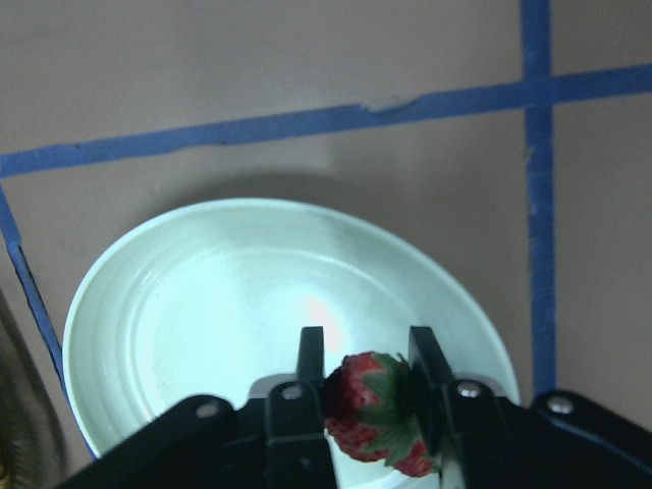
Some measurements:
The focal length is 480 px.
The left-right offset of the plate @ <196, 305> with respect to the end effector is 7.4 centimeters left.
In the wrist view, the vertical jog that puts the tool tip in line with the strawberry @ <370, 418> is 0.7 centimeters down.
